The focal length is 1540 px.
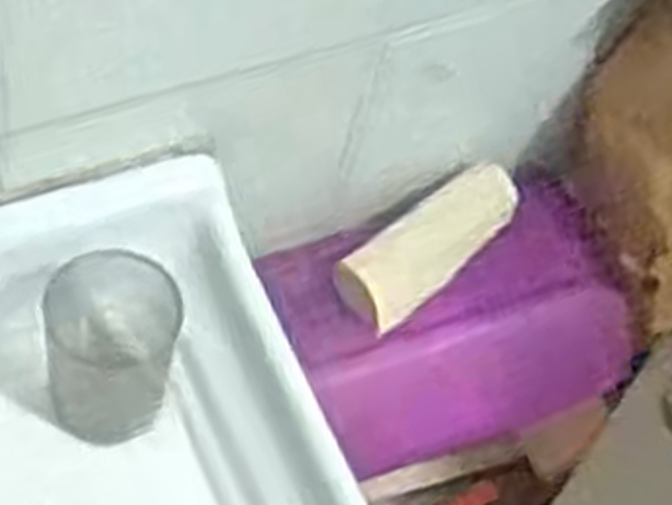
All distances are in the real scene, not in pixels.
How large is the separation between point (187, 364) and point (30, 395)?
0.271ft

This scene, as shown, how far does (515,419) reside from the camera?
38.62 inches

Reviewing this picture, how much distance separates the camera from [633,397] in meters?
1.178

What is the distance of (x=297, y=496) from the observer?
2.385 feet

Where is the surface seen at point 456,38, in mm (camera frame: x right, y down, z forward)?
(63, -113, 823)

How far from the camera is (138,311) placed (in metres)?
0.753

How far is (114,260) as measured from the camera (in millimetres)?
754

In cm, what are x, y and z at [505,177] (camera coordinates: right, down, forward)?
(9.8, -4.3, 90.6)

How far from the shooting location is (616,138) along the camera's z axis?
0.890 m

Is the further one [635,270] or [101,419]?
[635,270]

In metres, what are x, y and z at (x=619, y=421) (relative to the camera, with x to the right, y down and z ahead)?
(0.214, 0.128, 1.197)

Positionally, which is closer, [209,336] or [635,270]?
[209,336]

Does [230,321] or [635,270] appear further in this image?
[635,270]

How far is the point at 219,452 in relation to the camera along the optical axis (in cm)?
75.3

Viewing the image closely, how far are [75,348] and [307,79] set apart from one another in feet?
0.609

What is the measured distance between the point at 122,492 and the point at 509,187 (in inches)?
11.70

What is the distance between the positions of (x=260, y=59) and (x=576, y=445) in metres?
0.574

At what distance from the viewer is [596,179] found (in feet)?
2.980

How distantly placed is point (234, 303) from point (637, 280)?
0.920 feet

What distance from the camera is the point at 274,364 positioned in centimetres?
74.1

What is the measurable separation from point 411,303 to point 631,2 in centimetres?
20.4
